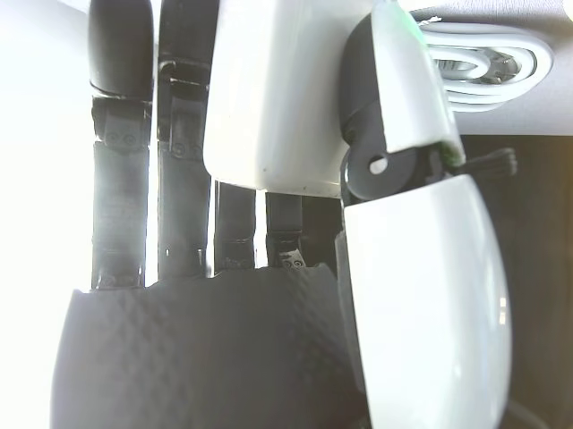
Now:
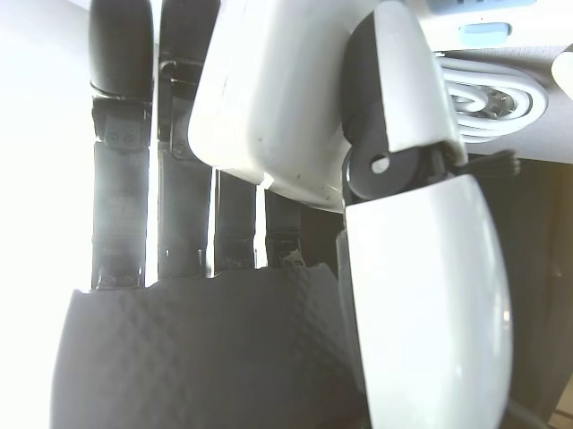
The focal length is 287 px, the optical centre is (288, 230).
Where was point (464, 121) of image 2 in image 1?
[466, 89]
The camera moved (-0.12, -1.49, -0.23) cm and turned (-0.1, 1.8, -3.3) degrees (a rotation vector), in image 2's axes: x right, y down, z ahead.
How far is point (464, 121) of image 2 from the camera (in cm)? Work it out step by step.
Same point in image 1: (466, 89)
Lens distortion: too large to triangulate
Depth ≈ 20.4 cm
